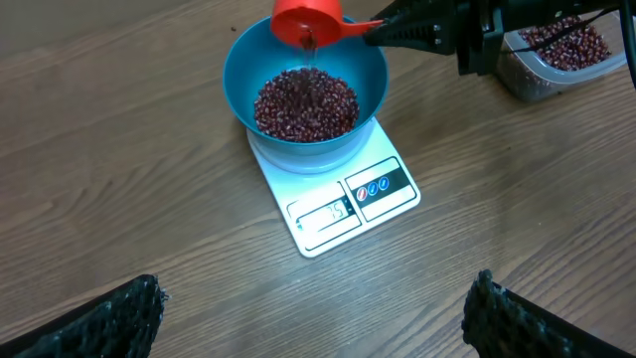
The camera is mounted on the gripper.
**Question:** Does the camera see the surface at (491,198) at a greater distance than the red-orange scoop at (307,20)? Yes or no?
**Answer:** yes

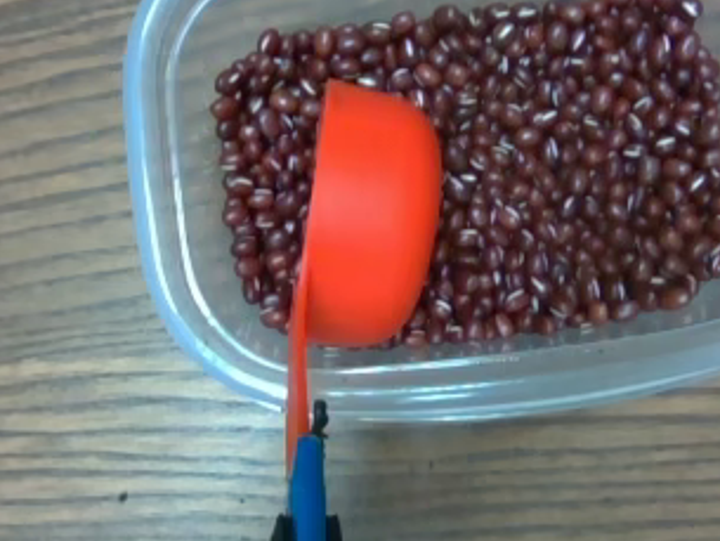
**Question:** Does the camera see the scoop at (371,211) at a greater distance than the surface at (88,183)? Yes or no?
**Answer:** no

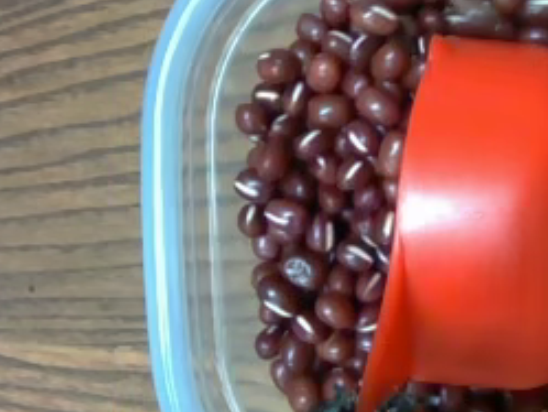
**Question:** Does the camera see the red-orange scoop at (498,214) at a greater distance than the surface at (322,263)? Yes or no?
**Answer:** no

